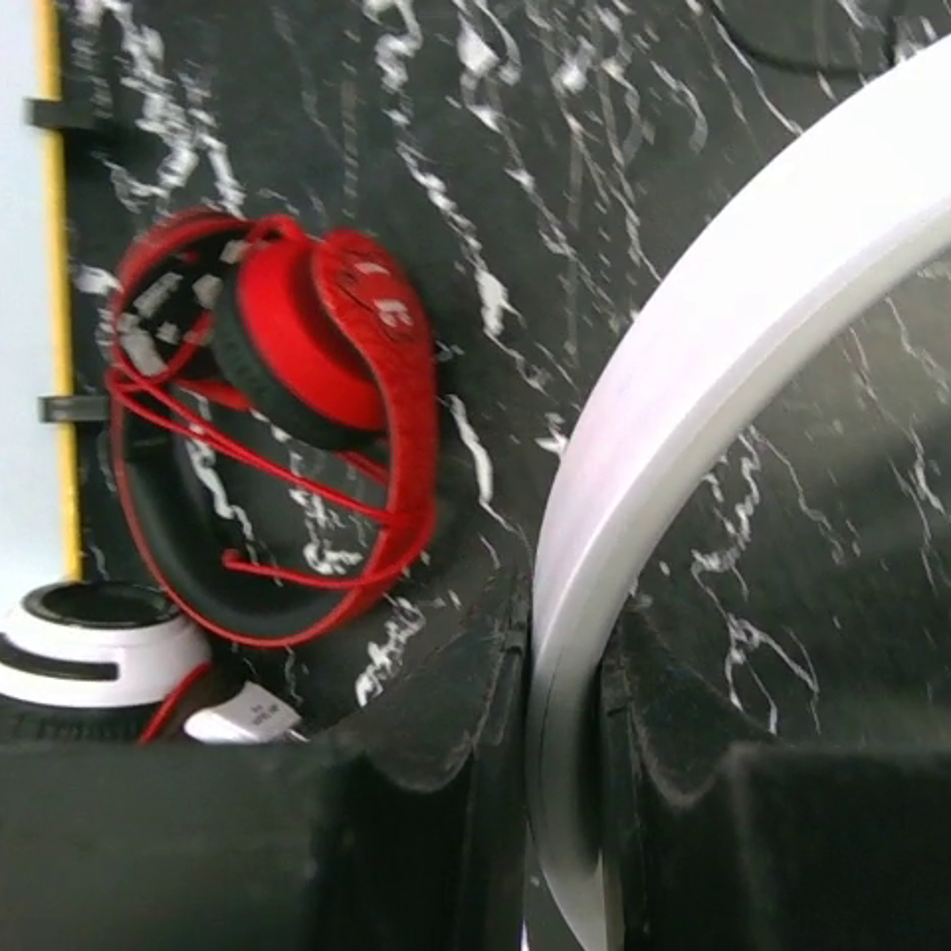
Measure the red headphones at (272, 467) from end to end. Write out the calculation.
Physical span ~ 18.4 cm
Opposite edges: (272, 216), (272, 646)
Span in the image = 646 - 216 = 430 px
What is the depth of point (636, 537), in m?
0.09
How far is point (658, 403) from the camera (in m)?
0.09
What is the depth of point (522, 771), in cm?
10.6
